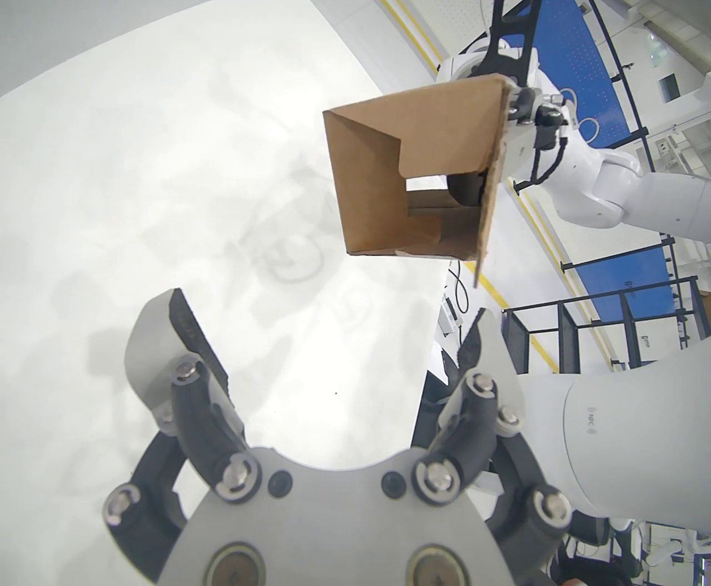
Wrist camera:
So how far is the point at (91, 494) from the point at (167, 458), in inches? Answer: About 7.4 inches
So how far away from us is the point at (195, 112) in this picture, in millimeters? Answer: About 288 millimeters
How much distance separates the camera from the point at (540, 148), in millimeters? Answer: About 168 millimeters
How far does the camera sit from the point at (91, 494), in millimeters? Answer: About 175 millimeters
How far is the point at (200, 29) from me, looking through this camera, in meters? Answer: About 0.307 meters
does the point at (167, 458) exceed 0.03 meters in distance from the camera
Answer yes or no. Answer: Yes
